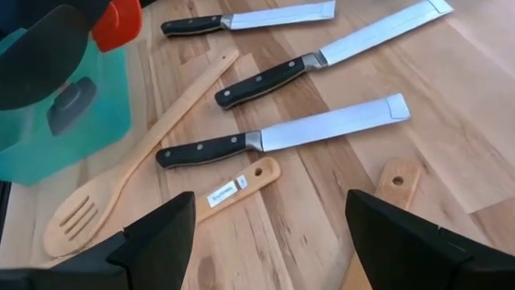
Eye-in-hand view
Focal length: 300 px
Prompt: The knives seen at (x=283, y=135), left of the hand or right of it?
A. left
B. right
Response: B.

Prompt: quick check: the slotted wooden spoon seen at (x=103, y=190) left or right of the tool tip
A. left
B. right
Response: A.

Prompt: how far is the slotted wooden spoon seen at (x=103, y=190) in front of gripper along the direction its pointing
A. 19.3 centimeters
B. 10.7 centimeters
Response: A.

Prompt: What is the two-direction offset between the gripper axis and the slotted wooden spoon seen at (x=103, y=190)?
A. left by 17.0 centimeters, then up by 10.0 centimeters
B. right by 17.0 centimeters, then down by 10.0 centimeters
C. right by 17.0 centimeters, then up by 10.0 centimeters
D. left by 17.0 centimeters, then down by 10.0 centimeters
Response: D.

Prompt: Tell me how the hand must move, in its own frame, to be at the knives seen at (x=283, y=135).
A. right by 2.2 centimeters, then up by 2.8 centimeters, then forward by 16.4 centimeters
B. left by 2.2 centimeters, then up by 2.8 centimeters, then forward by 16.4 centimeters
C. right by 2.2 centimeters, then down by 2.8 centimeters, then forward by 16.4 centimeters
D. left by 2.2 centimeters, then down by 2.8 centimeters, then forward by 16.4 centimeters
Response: C.

